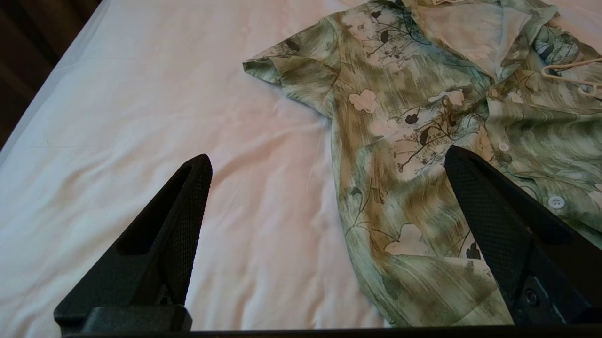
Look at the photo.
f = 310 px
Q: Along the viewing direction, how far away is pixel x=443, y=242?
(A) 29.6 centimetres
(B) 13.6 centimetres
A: (A) 29.6 centimetres
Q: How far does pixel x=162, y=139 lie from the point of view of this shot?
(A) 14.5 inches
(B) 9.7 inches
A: (A) 14.5 inches
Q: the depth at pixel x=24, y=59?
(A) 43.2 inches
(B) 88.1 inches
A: (A) 43.2 inches
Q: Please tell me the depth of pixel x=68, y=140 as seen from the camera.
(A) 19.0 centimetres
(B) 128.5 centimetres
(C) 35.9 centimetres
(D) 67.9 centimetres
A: (C) 35.9 centimetres
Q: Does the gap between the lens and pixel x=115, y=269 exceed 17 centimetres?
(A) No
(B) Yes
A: (A) No
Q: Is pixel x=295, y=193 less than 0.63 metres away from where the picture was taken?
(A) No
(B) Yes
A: (B) Yes
